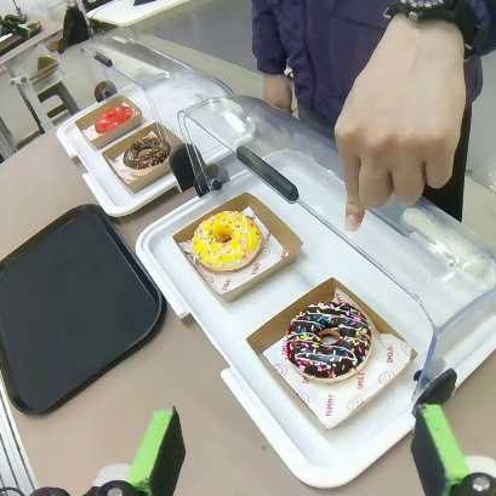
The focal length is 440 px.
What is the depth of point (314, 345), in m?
0.455
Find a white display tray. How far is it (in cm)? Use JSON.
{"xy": [324, 457], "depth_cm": 40.5}
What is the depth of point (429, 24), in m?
0.258
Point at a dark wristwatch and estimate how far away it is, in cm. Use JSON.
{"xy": [421, 0], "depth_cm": 25.5}
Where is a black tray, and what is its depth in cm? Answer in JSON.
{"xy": [70, 300], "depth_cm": 63.1}
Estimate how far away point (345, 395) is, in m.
0.423
